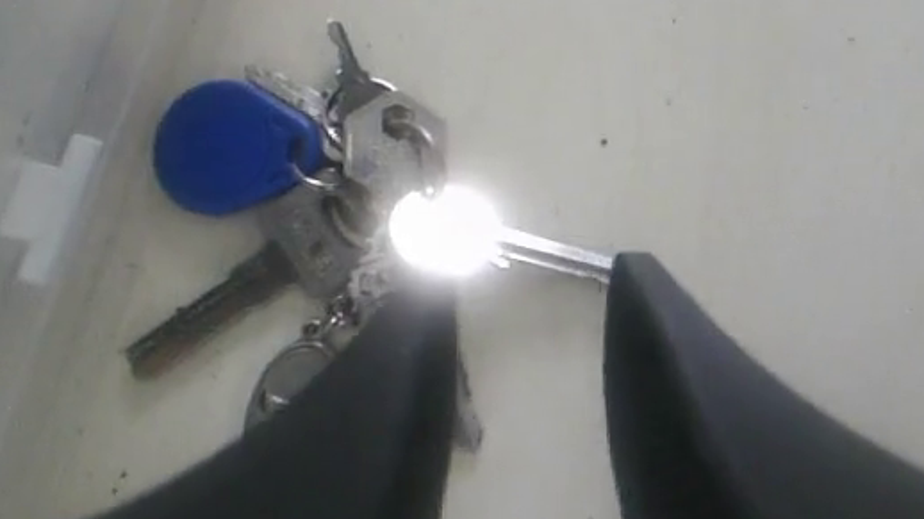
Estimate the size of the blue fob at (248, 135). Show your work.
Real size ≈ 3.5 cm
Endpoints: (158, 175), (302, 113)
Size in pixels = √((302 − 158)² + (175 − 113)²) = 157 px
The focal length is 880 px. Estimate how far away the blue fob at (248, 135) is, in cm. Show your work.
Depth = focal length × real size / size in pixels = 880 × 3.5 / 157 = 19.6 cm
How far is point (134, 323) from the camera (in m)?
0.202
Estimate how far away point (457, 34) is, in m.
0.209
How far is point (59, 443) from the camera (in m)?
0.197
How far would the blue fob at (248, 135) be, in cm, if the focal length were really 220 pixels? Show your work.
Depth = focal length × real size / size in pixels = 220 × 3.5 / 157 = 4.9 cm
